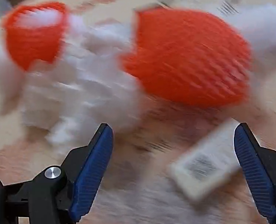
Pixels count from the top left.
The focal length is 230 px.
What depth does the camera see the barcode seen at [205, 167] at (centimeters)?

14.8 centimeters

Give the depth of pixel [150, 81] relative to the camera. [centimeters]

18.2 centimeters

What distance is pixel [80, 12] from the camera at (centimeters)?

45.5 centimeters

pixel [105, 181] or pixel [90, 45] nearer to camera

Pixel [105, 181]

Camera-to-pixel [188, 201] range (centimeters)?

15.1 centimeters

